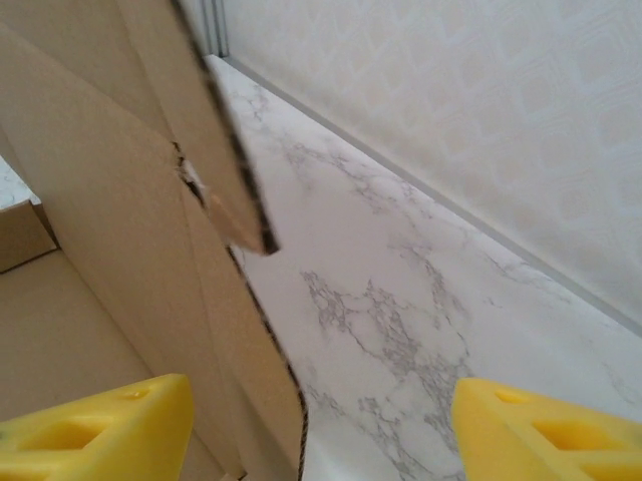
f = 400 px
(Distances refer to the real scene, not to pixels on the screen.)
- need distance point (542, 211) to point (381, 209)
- Approximately 145 mm.
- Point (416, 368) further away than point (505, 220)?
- No.
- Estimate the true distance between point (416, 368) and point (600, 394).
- Approximately 120 mm.
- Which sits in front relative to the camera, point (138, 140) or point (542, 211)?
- Point (138, 140).
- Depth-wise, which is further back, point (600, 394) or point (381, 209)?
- Point (381, 209).
